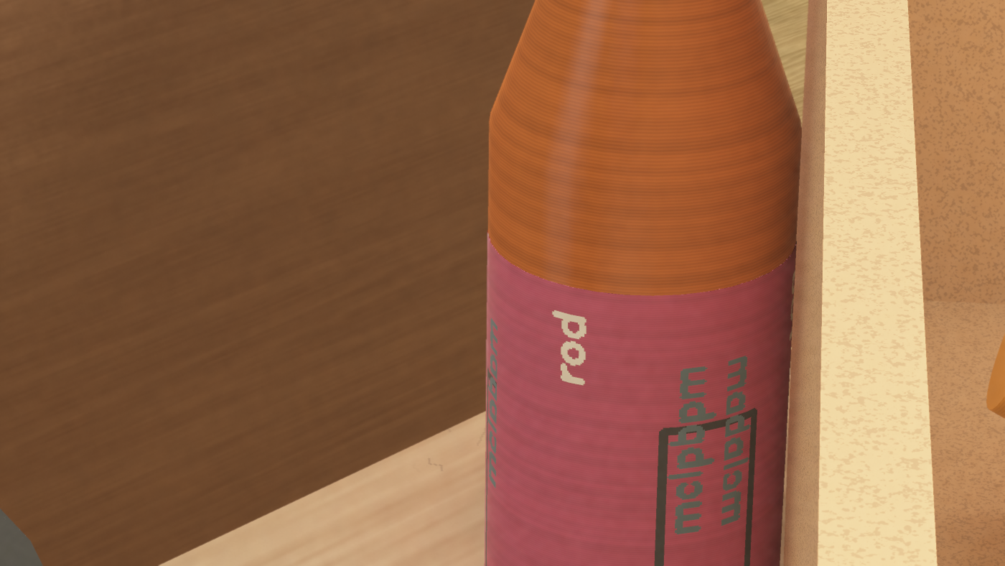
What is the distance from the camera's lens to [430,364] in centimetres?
127.3

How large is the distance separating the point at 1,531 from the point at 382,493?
0.289m

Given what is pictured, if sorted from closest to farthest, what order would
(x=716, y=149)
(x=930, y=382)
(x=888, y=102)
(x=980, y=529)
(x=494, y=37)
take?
(x=888, y=102), (x=716, y=149), (x=980, y=529), (x=930, y=382), (x=494, y=37)

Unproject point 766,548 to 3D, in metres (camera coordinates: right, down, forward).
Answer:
(0.052, 0.053, 0.642)

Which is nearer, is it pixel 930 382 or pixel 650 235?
pixel 650 235

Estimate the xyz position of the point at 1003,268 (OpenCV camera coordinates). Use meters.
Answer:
(0.134, -0.004, 0.868)

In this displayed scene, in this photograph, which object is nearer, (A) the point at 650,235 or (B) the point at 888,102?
(B) the point at 888,102

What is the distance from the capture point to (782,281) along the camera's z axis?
619 millimetres

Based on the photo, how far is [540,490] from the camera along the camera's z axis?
628 mm

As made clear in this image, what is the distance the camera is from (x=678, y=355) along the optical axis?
1.998 feet

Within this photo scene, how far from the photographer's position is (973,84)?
84.8 cm

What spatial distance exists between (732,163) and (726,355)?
0.128 ft

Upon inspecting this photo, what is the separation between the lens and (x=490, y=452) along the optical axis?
25.28 inches

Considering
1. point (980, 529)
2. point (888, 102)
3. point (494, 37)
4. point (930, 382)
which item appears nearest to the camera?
point (888, 102)

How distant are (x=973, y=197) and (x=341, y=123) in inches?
15.05

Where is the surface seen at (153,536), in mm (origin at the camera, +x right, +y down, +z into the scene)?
(-127, 93, 1183)

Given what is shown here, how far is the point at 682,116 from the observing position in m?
0.594

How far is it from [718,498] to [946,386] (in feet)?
0.701

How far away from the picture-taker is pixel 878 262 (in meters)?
0.358

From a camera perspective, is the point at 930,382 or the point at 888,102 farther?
the point at 930,382

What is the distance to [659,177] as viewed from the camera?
594 millimetres

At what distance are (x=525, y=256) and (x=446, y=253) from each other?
0.649 meters

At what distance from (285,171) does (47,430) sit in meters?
0.132
